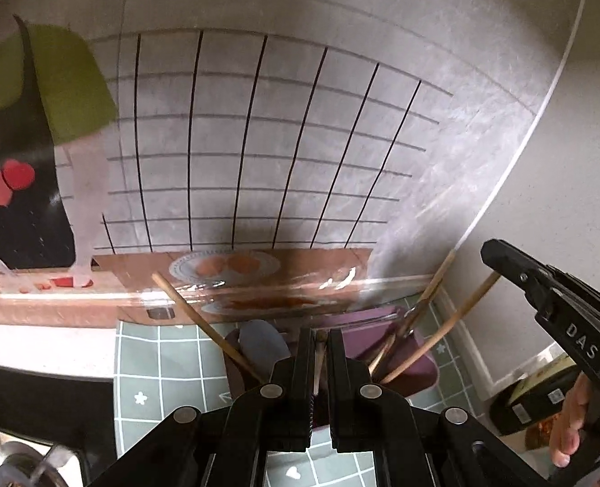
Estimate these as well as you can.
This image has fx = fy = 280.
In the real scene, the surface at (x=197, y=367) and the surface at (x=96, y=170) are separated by 23.2 centimeters, point to point.
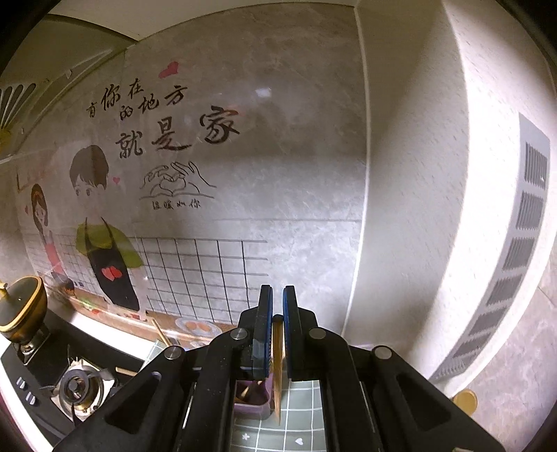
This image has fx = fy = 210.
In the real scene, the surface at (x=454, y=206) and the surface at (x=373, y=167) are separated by 17.2 centimeters, point to point.
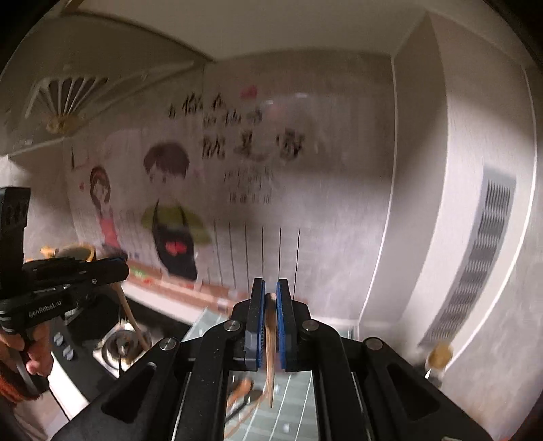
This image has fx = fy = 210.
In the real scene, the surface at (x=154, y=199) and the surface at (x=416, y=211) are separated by 60.4 centimeters, point to point.
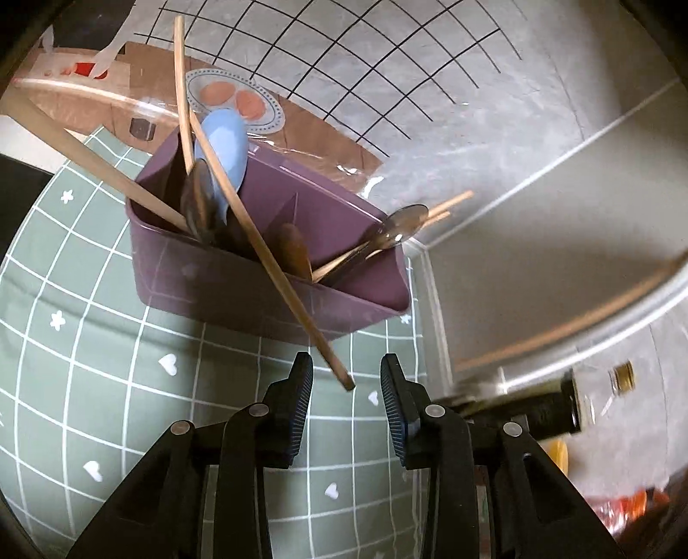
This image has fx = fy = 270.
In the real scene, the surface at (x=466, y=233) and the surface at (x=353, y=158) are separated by 18.1 centimeters, point to point.
